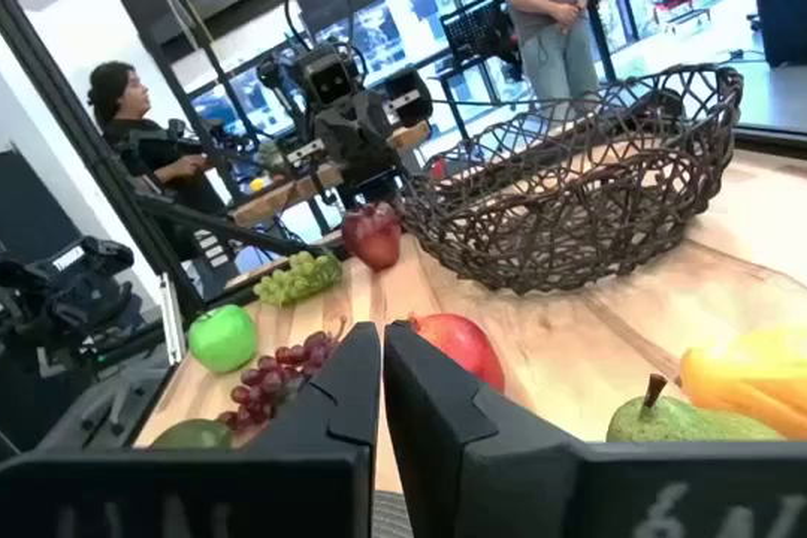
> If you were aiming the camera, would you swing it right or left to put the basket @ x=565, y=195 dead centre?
Right.
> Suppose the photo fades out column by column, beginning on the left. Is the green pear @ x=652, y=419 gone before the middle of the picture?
No.
